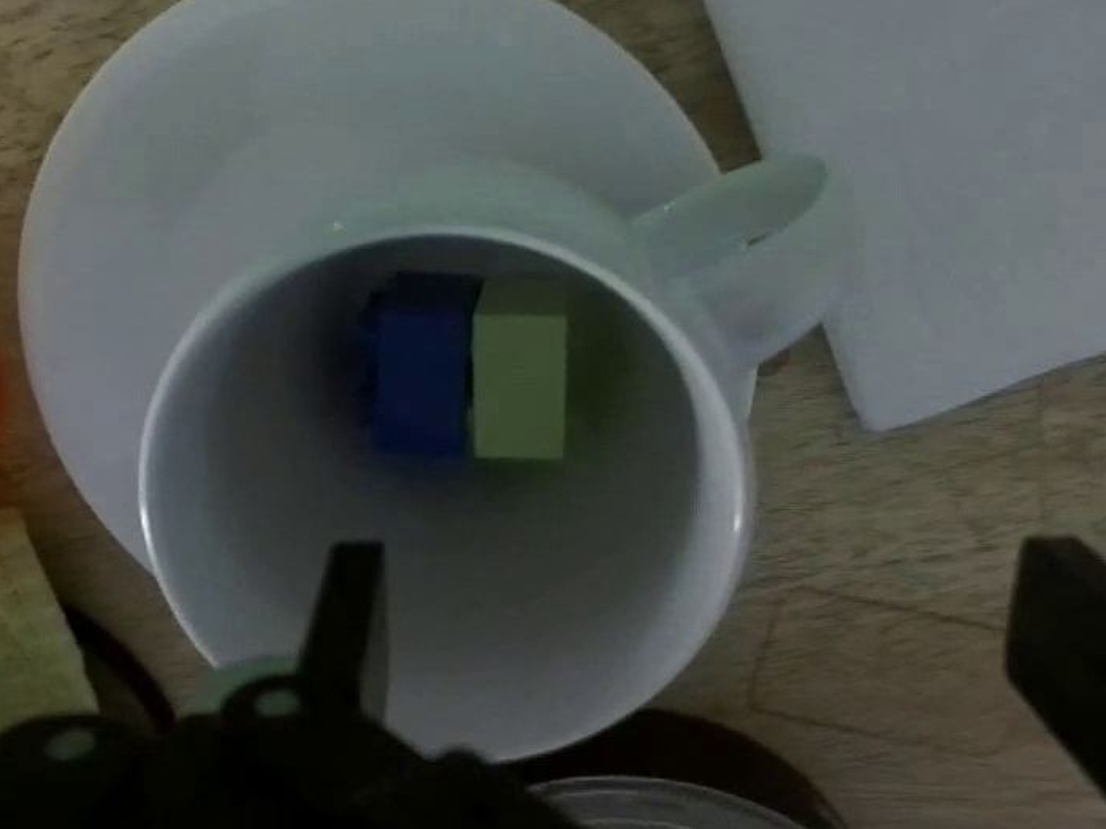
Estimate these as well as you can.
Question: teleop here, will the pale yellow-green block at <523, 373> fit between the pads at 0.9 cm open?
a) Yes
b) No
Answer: b) No

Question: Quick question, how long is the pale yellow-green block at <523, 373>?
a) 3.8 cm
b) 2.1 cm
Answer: a) 3.8 cm

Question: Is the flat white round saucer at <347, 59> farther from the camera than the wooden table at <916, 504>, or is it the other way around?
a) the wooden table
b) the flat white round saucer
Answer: a) the wooden table

